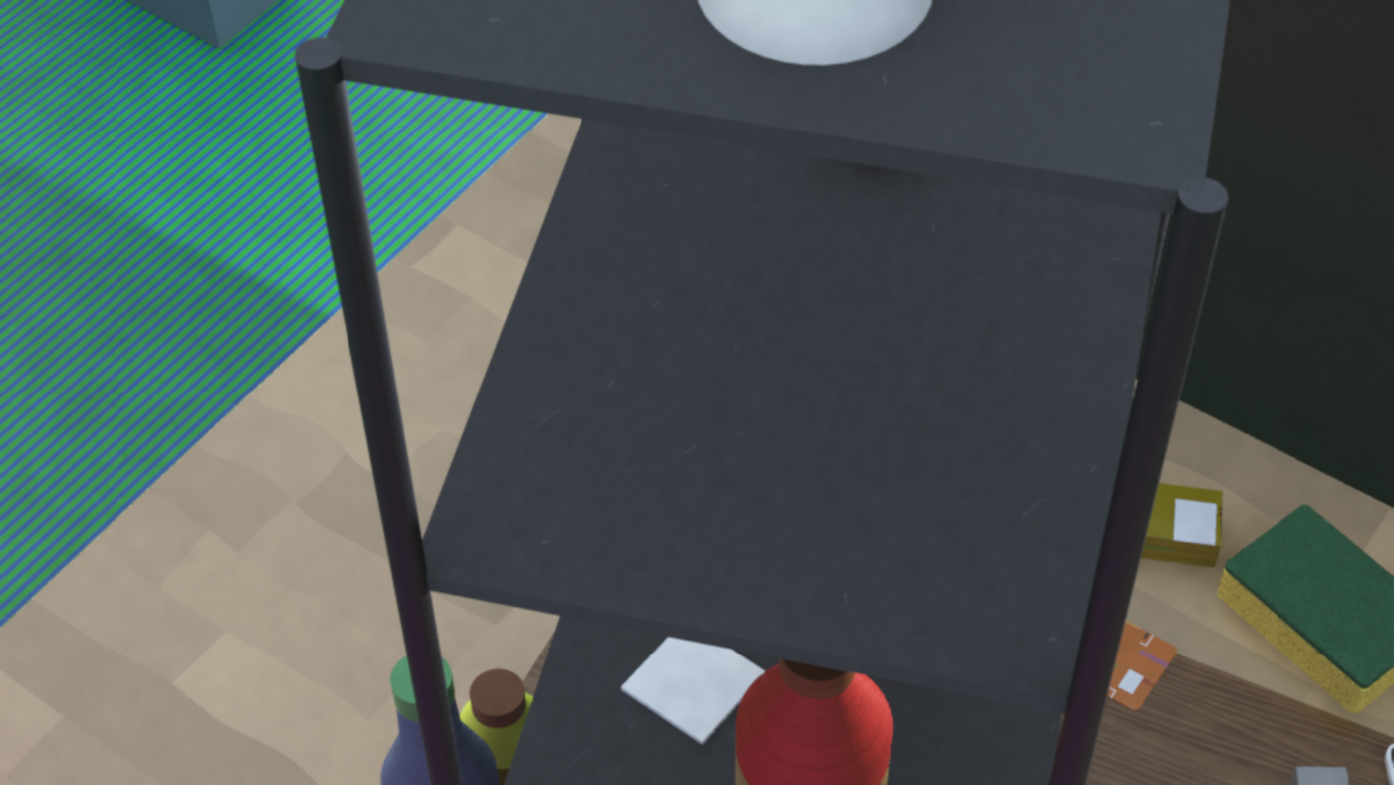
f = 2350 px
Prompt: dist the spot at [1362, 5] to the sponge @ [1318, 605] in meters? Leave out the unit.
Response: 0.36

Prompt: Along the viewing direction, how far away is the sponge @ [1318, 605] in meters? Leave out the unit.
Response: 1.40

Prompt: Which has the lower depth value, the tile @ [692, 684] or the spot at [140, 175]?
Response: tile @ [692, 684]

Prompt: does the spot at [1362, 5] sit further than 3.5 metres away from the lens
Response: No

